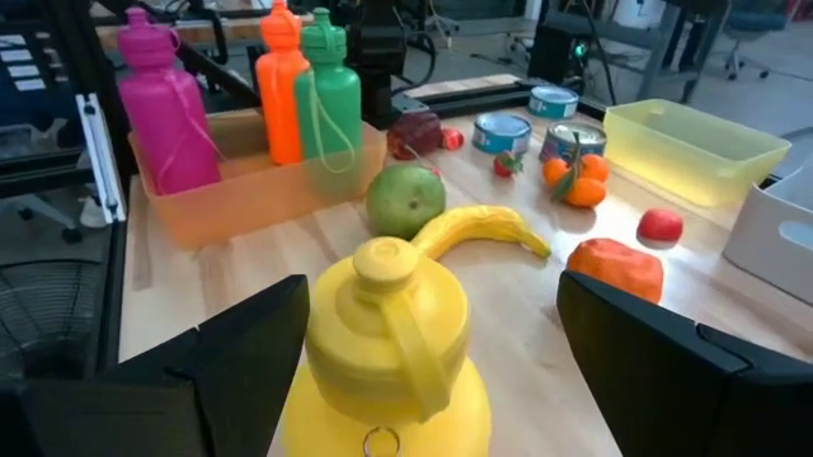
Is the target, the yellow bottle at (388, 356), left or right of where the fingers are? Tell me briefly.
From the hand's current position, the yellow bottle at (388, 356) is to the left.
